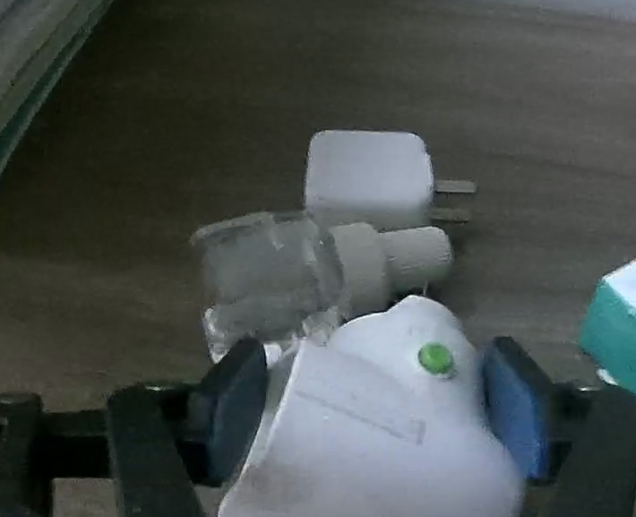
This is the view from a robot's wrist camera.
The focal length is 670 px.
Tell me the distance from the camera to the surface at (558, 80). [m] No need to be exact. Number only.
0.31
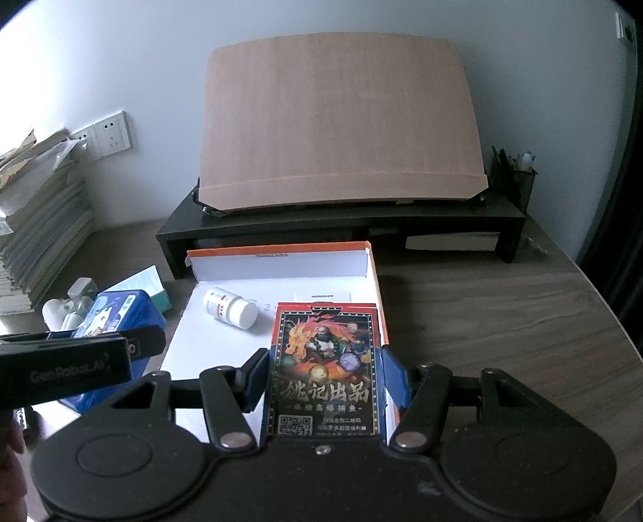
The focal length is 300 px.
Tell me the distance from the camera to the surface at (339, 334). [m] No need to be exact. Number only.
0.14
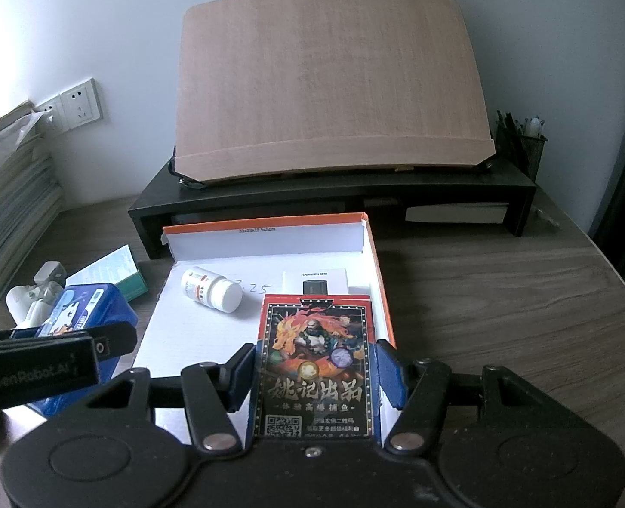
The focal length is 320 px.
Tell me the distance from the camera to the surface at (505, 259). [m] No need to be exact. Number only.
0.32
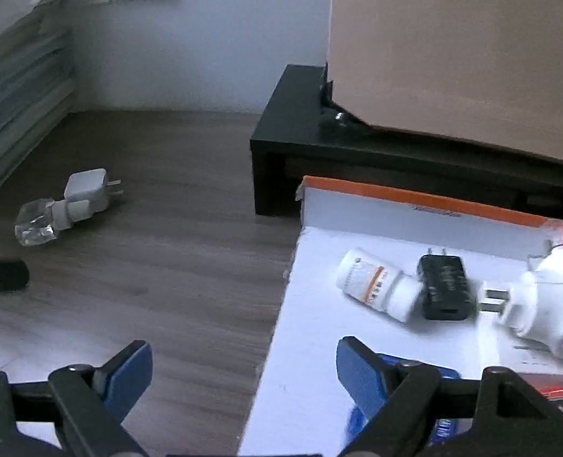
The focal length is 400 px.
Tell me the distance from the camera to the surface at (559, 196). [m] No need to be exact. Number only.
0.28
